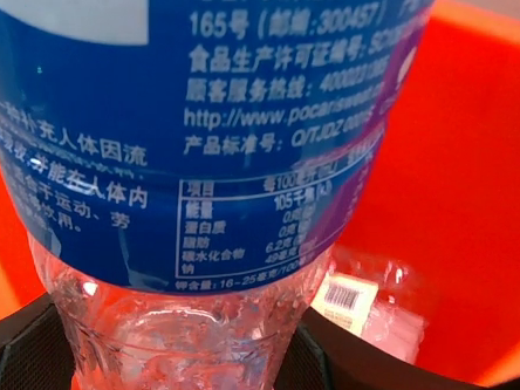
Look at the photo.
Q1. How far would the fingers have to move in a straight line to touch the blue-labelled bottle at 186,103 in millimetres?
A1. 97 mm

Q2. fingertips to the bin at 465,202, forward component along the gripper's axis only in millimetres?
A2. 139 mm

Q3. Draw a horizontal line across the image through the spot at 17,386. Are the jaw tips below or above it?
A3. above

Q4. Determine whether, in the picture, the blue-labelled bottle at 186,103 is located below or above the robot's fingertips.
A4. above

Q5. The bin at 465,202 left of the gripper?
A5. no

